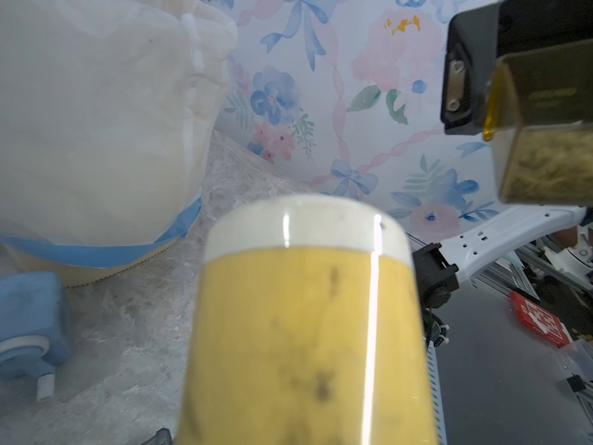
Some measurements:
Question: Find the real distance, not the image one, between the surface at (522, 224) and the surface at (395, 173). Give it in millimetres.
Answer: 329 millimeters

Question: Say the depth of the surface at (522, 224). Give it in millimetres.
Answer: 377 millimeters

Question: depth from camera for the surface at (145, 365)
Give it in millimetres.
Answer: 295 millimeters

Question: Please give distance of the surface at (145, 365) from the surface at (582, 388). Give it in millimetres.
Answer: 868 millimeters

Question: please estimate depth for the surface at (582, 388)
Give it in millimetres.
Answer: 528 millimeters

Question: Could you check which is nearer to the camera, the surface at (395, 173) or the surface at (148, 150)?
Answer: The surface at (148, 150)

